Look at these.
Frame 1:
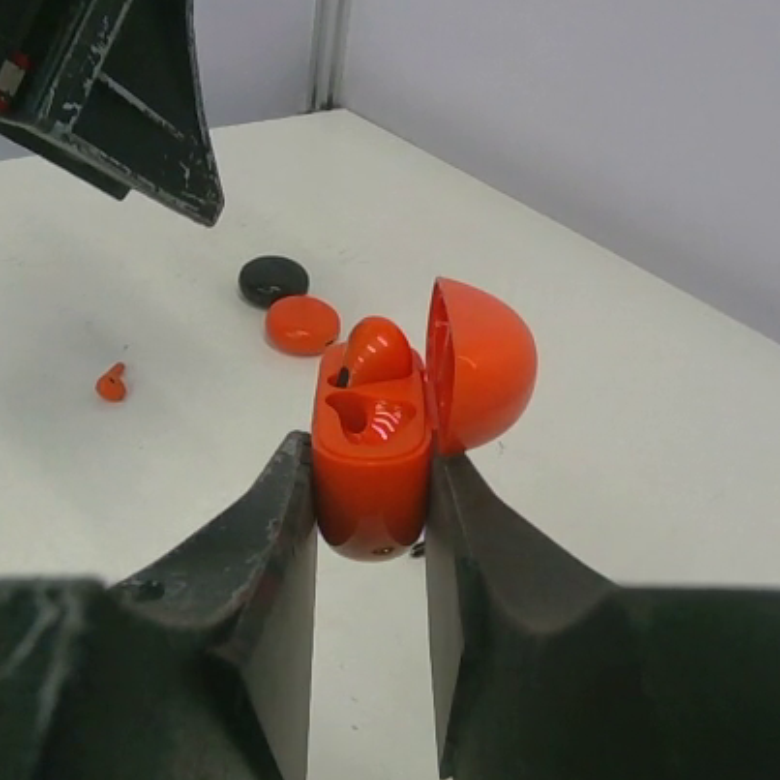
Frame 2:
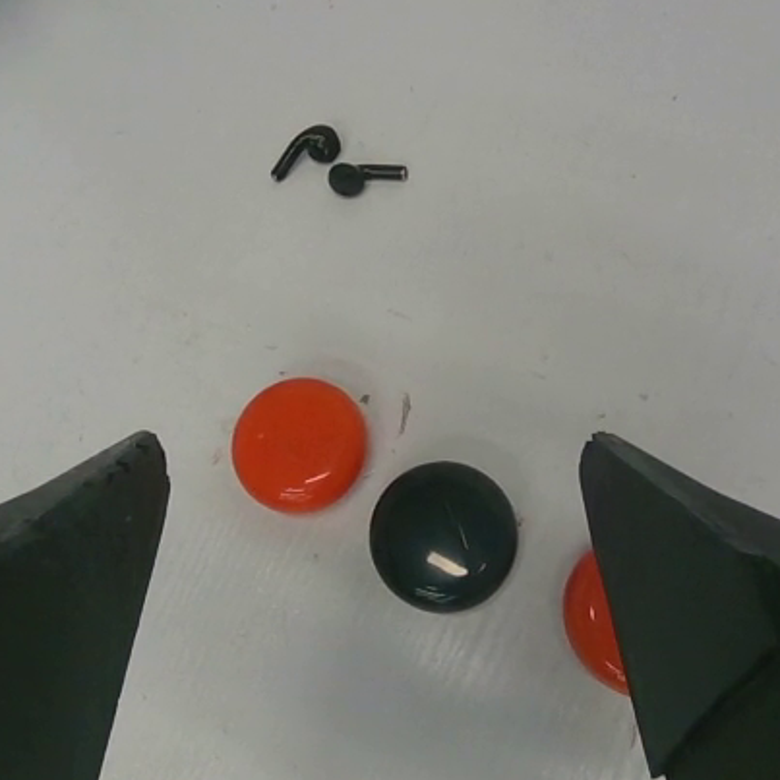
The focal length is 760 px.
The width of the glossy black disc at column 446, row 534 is 4.8 centimeters.
